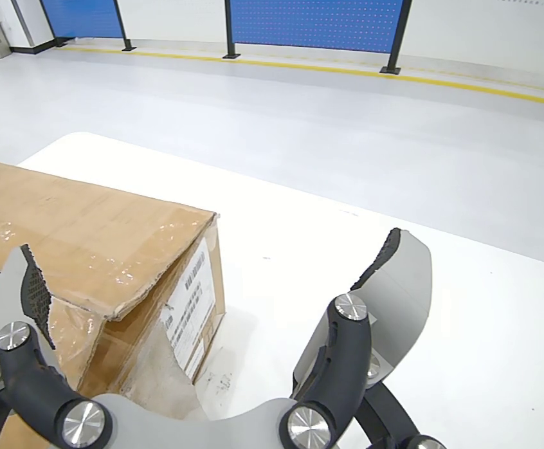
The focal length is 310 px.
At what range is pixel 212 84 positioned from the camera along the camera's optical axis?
2.50 meters

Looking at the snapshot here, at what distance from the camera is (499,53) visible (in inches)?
90.97

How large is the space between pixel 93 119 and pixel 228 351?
239.6cm

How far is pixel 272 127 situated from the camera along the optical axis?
198.8 centimetres

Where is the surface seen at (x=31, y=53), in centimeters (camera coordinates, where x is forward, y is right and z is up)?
(334.7, -305.0, 218.6)

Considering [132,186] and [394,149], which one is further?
[394,149]

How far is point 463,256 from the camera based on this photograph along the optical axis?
43.4 cm

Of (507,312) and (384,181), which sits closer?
(507,312)

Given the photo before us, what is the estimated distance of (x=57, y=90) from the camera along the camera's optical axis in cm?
250.4

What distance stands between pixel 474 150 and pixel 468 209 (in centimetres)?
50.9

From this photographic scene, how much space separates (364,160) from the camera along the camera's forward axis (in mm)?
1752

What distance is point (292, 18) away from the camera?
2601 mm

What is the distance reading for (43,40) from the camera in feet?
11.13

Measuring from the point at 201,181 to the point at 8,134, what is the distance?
240.2cm

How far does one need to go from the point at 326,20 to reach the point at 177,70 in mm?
1357

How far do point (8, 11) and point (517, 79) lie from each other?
512.6 centimetres

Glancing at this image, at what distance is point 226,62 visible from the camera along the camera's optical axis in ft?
9.26

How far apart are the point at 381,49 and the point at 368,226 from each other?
256.8 cm

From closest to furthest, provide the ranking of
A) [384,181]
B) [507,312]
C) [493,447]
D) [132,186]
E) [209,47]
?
[493,447] < [507,312] < [132,186] < [384,181] < [209,47]

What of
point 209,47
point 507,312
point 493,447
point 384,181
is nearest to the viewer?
point 493,447

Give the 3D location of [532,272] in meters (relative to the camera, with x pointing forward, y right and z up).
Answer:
(0.420, 0.310, -0.059)

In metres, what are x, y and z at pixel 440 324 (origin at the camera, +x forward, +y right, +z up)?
(0.366, 0.175, -0.110)

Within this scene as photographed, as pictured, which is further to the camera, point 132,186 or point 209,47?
point 209,47
